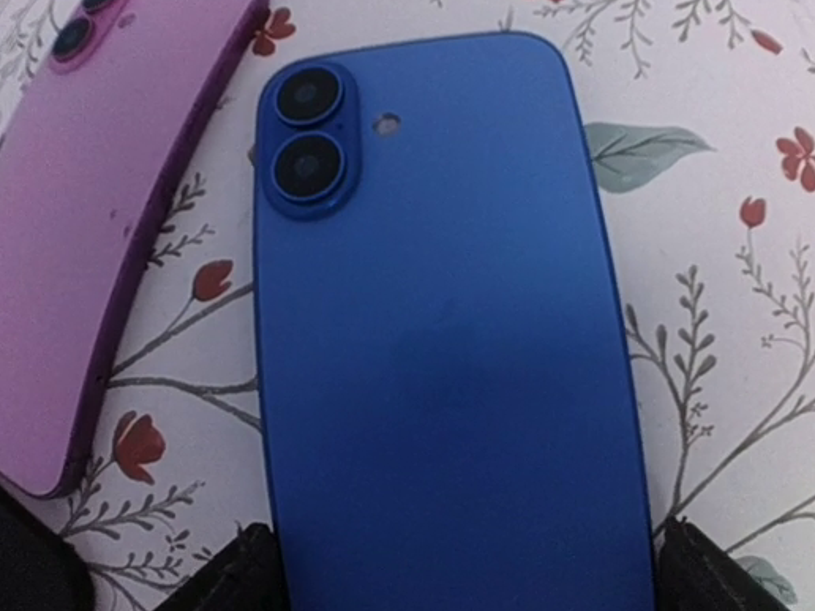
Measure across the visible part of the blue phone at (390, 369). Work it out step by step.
Physical span ≈ 6.9 cm
Opposite edges: (261, 382), (624, 346)
Apparent span = √((624 - 261)² + (382 - 346)²) = 365 px
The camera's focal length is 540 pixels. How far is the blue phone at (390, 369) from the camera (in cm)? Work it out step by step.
Depth = focal length · physical span / apparent span = 540 · 6.9 / 365 = 10.2 cm
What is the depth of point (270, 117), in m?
0.11
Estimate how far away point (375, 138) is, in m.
0.11
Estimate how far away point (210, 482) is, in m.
0.10
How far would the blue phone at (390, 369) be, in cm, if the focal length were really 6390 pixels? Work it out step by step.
Depth = focal length · physical span / apparent span = 6390 · 6.9 / 365 = 120.8 cm
